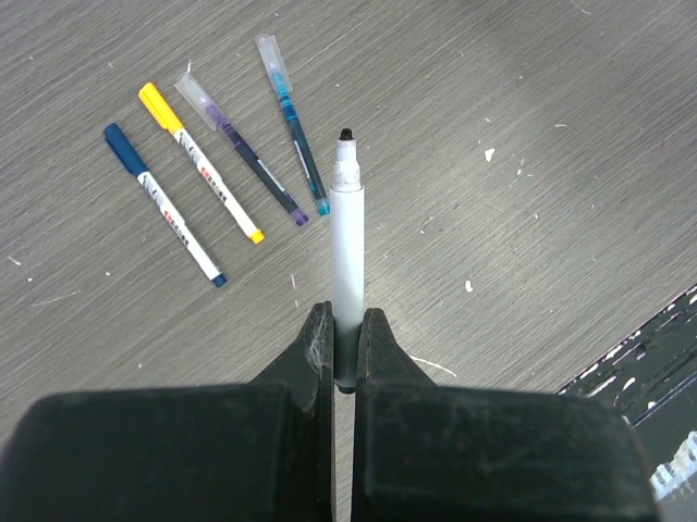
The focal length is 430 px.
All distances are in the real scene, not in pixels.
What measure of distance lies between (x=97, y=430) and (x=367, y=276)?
0.299 metres

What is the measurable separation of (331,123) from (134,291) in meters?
0.196

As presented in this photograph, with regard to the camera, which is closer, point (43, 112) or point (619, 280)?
point (43, 112)

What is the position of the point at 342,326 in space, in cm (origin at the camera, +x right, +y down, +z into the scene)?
(-0.2, 1.8, 12.4)

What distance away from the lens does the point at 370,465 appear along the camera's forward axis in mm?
36

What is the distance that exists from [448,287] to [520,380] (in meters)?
0.096

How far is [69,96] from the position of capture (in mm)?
311

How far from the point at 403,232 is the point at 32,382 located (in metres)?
0.300

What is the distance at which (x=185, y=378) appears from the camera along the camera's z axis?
12.67 inches

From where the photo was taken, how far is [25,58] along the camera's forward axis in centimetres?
30.8

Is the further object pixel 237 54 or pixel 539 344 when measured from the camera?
pixel 539 344

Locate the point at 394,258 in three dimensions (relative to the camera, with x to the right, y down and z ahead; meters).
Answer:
(0.036, -0.004, 0.333)

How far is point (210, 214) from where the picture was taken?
12.64 inches

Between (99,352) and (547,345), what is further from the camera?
(547,345)

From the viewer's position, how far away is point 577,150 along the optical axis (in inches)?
13.56

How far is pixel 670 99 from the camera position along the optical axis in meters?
0.350

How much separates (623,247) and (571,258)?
0.153 feet

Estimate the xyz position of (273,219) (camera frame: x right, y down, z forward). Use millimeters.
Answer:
(-57, -33, 325)

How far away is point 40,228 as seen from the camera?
311 millimetres

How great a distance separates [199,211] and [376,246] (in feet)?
0.447

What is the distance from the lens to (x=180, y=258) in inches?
12.59
